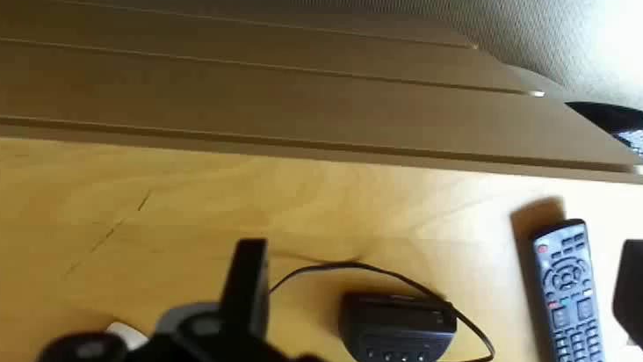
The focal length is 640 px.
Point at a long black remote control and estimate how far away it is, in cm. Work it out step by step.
Location: (561, 252)
Edge pixels: (546, 316), (597, 308)
Size in pixels = sqrt((597 - 546)^2 + (316 - 308)^2) = 52 px
True size: about 4.6 cm
Distance = focal length * true size / size in pixels = 640 * 4.6 / 52 = 56.6 cm
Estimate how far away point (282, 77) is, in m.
0.712
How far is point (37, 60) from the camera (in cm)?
65.0
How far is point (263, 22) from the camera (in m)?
0.974
